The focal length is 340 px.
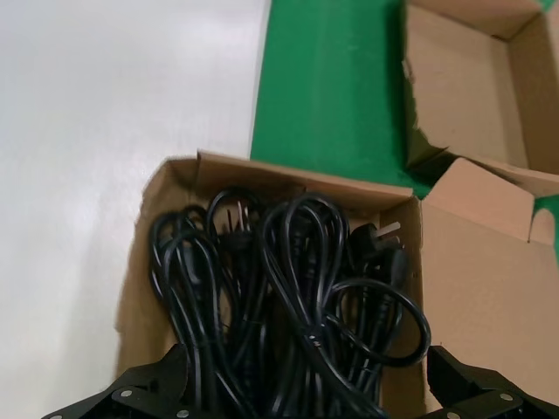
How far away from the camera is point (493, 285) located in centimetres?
32.1

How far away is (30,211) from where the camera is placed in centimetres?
24.9

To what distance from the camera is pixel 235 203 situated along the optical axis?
0.936ft

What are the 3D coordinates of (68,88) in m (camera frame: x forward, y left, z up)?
(0.282, 0.177, 0.103)

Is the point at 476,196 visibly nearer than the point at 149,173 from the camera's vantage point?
No

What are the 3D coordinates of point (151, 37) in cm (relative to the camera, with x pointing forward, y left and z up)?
(31.7, 12.1, 16.3)

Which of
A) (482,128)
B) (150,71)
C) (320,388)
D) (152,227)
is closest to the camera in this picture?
(320,388)

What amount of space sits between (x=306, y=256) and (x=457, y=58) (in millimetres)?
364

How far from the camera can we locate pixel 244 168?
24.8cm

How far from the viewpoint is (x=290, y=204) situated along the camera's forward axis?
231 mm

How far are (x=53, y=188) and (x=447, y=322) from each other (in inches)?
12.90

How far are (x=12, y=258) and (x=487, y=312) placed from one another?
15.25 inches

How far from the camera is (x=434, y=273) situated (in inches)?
11.00

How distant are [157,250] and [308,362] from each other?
123mm

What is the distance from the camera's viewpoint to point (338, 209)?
0.25m

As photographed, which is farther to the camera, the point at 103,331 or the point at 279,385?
the point at 103,331

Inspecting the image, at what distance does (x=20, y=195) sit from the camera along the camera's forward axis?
25.0 cm

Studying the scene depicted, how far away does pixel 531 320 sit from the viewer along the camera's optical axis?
0.34 metres

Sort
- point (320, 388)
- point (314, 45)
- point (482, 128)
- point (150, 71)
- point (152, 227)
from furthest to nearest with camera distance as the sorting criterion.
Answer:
point (482, 128), point (314, 45), point (150, 71), point (152, 227), point (320, 388)

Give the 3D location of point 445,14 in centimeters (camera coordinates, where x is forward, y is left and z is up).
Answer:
(44.2, -21.4, 25.8)

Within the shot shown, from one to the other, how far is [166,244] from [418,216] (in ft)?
0.66

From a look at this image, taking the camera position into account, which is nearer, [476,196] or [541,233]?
[476,196]

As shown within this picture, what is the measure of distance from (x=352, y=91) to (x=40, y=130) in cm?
29.3
